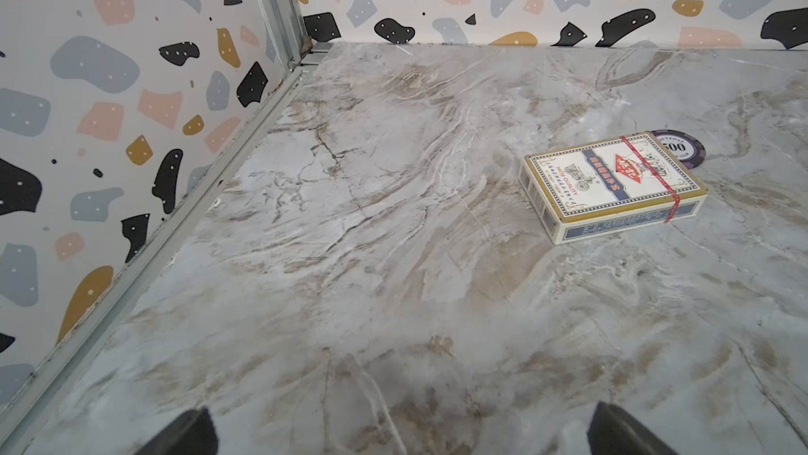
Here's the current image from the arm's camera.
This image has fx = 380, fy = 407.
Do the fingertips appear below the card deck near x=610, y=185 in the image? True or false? true
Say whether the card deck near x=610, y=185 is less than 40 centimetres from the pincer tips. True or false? true
